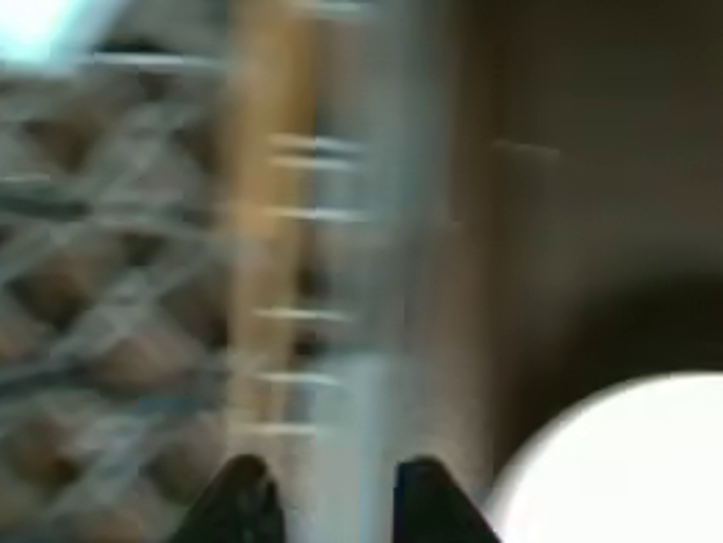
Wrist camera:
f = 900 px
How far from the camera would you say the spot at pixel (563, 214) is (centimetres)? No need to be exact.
29 cm
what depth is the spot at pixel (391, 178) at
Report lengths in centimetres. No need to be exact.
29 cm
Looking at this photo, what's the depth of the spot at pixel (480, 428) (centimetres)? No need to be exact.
29 cm
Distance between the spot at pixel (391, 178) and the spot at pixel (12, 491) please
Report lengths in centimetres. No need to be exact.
16 cm
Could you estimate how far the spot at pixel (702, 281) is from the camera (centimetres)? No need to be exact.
28 cm
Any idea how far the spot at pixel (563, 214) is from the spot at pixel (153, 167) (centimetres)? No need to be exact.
13 cm
